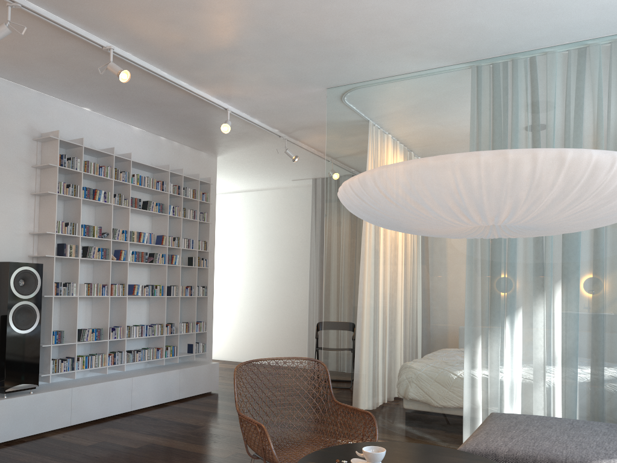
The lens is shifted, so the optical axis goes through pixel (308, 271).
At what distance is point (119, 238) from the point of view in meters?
4.97

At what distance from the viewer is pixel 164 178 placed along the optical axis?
5.56 m

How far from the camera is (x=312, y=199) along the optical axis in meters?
7.68

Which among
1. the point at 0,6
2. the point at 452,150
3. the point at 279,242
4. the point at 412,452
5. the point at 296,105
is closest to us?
the point at 412,452

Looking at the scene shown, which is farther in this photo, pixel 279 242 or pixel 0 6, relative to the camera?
pixel 279 242

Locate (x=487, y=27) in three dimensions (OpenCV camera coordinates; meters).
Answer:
(1.10, -1.50, 3.27)

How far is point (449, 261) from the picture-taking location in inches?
148

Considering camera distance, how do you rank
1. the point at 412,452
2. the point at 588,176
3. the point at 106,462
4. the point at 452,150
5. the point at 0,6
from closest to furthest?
the point at 588,176, the point at 412,452, the point at 0,6, the point at 106,462, the point at 452,150

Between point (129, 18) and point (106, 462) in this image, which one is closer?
point (129, 18)

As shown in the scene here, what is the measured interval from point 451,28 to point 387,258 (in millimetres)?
1597

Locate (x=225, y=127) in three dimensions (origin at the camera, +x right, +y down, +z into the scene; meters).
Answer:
(-0.71, -1.24, 4.58)

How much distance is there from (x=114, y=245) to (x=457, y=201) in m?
3.95

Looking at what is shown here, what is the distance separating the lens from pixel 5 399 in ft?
12.7

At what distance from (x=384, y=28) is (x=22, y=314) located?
10.9 feet

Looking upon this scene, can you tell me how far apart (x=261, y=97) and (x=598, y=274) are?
9.59ft

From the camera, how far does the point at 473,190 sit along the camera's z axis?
194 centimetres

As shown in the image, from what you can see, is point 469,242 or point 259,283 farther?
point 259,283

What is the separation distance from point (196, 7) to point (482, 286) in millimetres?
2529

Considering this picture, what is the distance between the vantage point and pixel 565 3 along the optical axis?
9.81 feet

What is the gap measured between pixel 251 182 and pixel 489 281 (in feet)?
16.9

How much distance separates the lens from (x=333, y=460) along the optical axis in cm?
214

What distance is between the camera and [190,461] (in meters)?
3.56

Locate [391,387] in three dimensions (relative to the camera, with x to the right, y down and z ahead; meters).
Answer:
(0.62, 0.86, 3.93)
